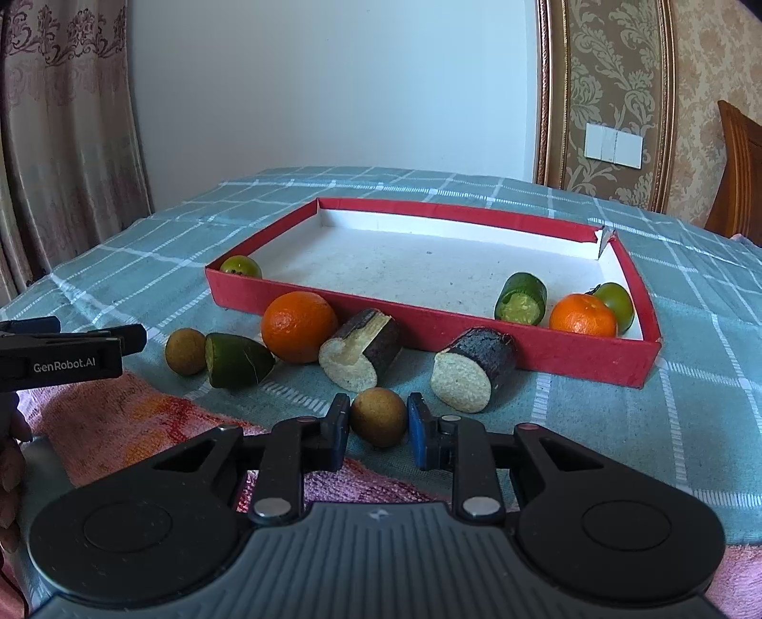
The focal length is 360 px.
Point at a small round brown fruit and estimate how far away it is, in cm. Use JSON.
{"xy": [379, 415], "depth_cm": 12.8}
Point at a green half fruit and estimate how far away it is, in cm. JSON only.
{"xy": [238, 355], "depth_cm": 17.3}
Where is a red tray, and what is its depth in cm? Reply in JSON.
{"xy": [538, 350], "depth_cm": 17.8}
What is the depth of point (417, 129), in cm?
82.3
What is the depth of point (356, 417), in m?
0.130
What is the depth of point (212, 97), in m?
0.823
